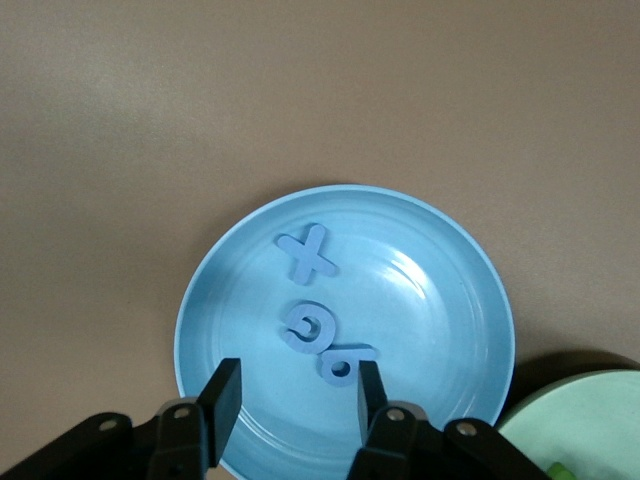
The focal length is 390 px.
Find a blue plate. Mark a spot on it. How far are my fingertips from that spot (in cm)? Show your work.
Where the fingertips would meet: pixel (298, 390), depth ≈ 16.4 cm
Blue plate: pixel (361, 269), depth ≈ 23.9 cm
Ahead = object depth − fingertip depth = 23.9 − 16.4 = 7.5 cm
Right of the fingertips ≈ 3.4 cm
Down from the fingertips ≈ -4.7 cm
Distance = √(ahead² + right² + down²) = √(7.5² + 3.4² + (-4.7)²) = 9.5 cm
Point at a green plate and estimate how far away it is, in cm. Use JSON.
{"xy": [581, 422], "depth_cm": 25.3}
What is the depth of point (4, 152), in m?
0.23
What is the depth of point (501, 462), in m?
0.09
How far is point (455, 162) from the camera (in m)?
0.24
